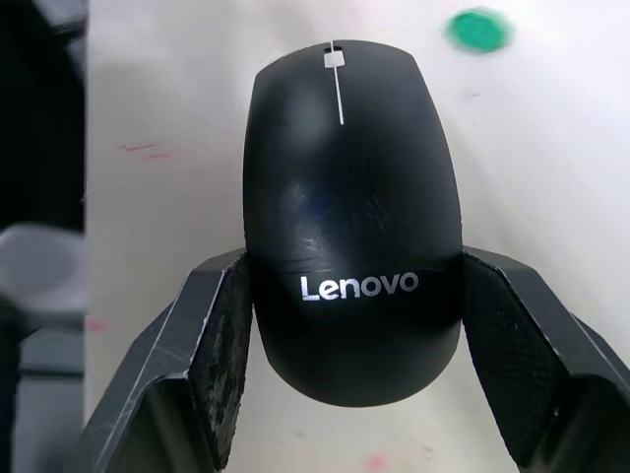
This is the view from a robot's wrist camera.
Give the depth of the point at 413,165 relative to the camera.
9.1 cm
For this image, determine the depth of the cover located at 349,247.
8.3 cm
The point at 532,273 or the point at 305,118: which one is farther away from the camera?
The point at 305,118
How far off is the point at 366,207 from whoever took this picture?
8.5 cm
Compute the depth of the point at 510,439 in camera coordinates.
6.8 cm
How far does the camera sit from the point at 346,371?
8.4 cm
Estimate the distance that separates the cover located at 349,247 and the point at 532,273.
3.5 cm
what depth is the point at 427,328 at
8.4 cm
